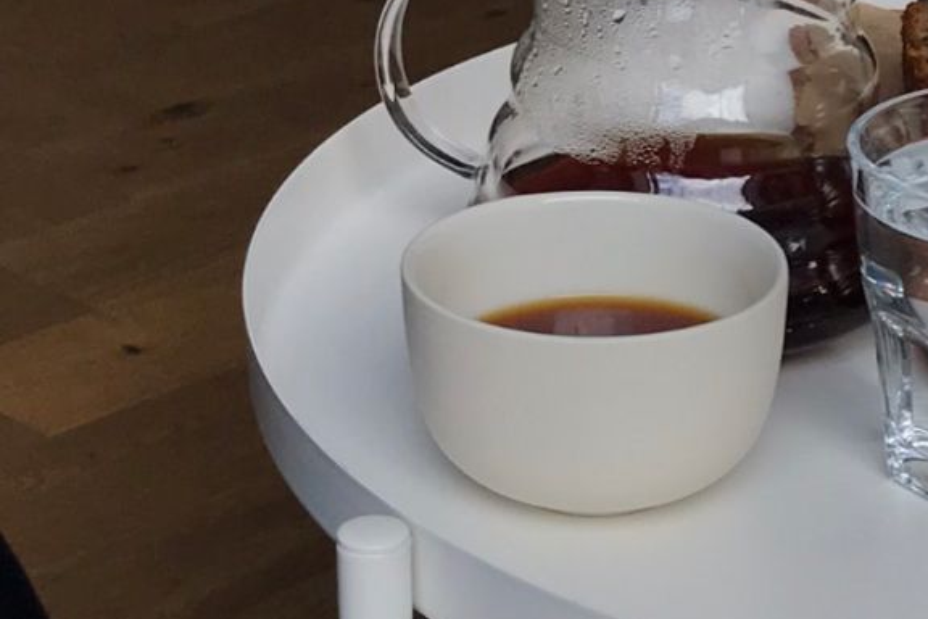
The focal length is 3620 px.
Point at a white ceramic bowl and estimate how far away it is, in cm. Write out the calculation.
Pixel: (592, 382)
Edge pixels: (406, 339), (777, 350)
Size in the image = √((777 - 406)² + (350 - 339)²) = 371 px
Real size ≈ 8.8 cm
Depth = focal length × real size / size in the image = 3620 × 8.8 / 371 = 85.9 cm
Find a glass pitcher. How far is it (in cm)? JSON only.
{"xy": [685, 41], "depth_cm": 93.3}
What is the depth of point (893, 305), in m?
0.88
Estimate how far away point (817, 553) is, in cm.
86.1
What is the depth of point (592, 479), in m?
0.85
